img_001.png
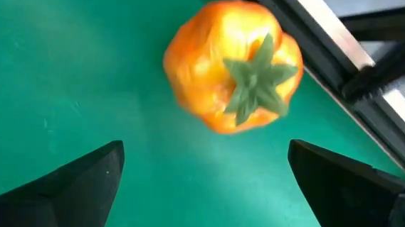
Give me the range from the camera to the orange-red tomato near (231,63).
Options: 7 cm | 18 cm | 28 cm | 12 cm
12 cm
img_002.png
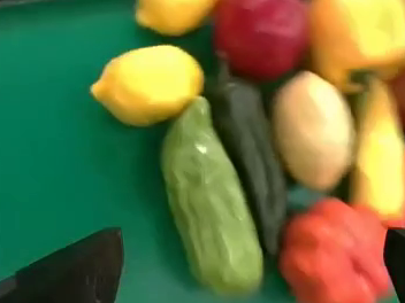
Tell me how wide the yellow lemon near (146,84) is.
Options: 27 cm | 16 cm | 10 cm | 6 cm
6 cm
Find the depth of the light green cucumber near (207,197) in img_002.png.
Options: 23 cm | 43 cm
23 cm
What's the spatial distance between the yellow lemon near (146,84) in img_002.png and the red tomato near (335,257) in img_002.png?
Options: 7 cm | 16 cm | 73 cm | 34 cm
16 cm
